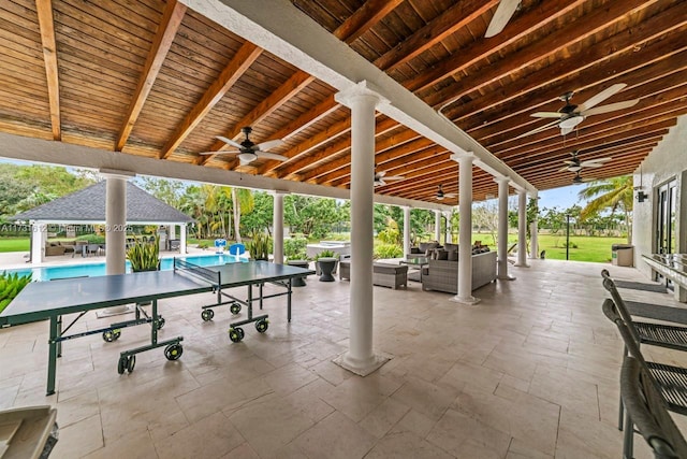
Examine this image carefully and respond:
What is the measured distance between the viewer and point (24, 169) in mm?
18703

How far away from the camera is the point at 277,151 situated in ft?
20.0

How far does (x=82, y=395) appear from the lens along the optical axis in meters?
2.57

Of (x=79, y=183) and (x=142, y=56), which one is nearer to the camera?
(x=142, y=56)

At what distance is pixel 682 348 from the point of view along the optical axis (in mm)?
2035

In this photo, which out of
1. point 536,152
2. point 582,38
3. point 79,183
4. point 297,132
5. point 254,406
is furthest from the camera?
point 79,183

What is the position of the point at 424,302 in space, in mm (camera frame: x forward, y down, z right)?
(5625, 1473, 1635)

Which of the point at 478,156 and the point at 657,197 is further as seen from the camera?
the point at 657,197

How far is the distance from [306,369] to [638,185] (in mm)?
13017

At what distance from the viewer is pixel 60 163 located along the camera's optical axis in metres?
4.49

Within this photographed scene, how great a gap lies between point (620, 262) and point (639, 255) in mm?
1142

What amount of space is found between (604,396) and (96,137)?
24.3 feet

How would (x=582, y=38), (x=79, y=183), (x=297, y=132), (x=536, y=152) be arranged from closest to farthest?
(x=582, y=38) < (x=297, y=132) < (x=536, y=152) < (x=79, y=183)

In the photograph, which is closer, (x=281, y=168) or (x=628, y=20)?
(x=628, y=20)

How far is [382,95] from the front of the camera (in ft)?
10.2

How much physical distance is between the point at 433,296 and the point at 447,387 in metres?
3.63

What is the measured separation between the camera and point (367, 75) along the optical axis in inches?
118

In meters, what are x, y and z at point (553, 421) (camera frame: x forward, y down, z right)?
(2.20, 1.52, 1.66)

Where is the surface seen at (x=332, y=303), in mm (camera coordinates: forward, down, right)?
(5551, 1474, -224)

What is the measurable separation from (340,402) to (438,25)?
11.8ft

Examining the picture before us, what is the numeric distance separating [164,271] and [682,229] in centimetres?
956

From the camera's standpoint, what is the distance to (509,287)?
705cm

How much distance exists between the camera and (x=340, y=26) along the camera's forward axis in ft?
8.66
